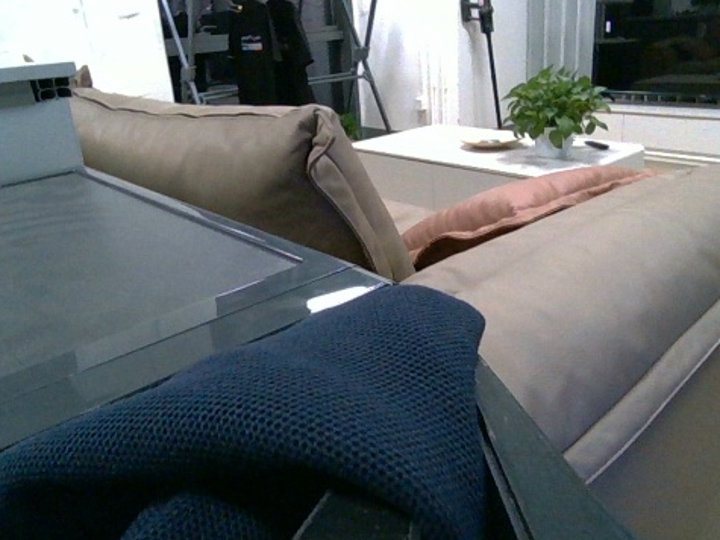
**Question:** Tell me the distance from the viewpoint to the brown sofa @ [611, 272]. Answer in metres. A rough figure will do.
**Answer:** It's roughly 0.61 metres from the lens.

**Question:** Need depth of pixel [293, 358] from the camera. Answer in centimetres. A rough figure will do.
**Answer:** I'd estimate 8 centimetres.

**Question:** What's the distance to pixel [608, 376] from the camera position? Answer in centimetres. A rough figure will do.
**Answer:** Its depth is about 52 centimetres.

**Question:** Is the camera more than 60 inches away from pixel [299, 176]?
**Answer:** no

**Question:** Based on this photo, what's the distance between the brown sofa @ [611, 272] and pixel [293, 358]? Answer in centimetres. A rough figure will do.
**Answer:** 59 centimetres

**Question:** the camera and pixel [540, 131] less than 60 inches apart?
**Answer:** no

